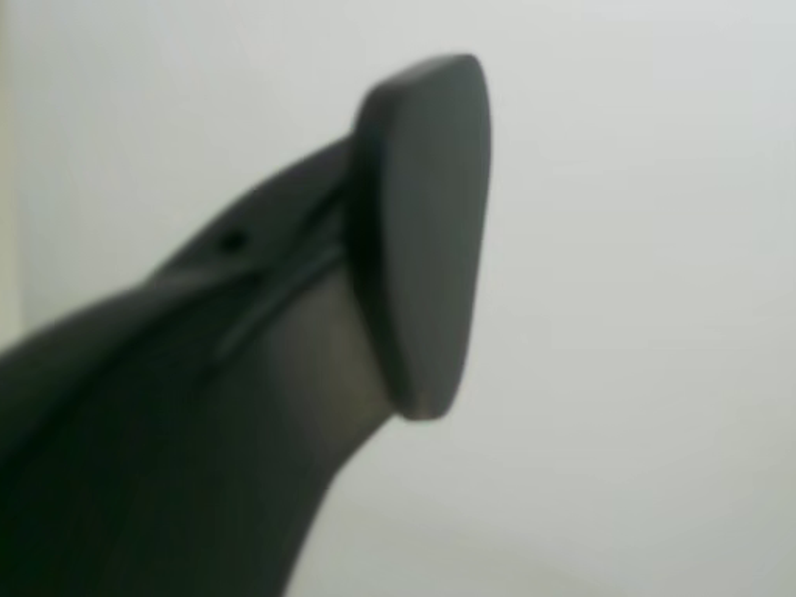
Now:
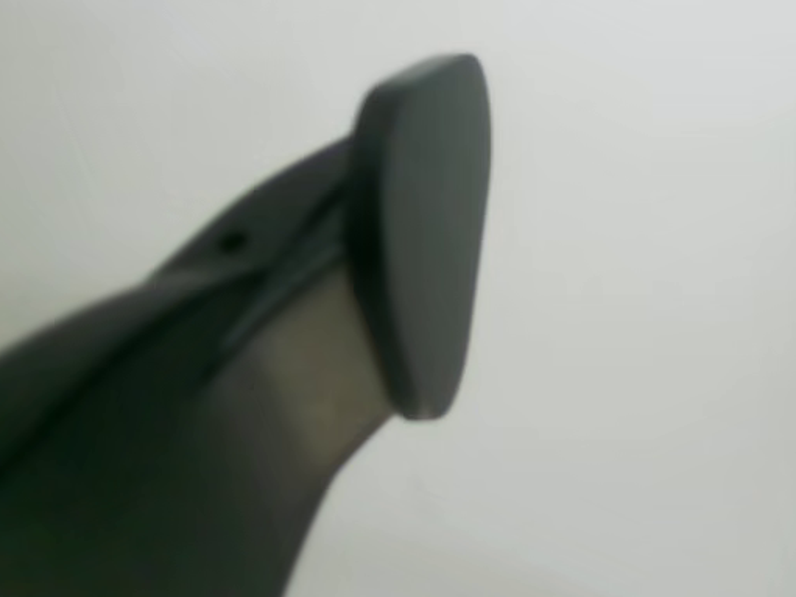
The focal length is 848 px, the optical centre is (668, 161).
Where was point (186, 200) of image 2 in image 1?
hidden
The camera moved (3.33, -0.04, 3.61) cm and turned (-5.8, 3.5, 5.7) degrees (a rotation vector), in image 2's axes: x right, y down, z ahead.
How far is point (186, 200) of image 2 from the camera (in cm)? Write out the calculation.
Match in image 1: hidden, so can't triangulate
Depth by eye: about 25.4 cm
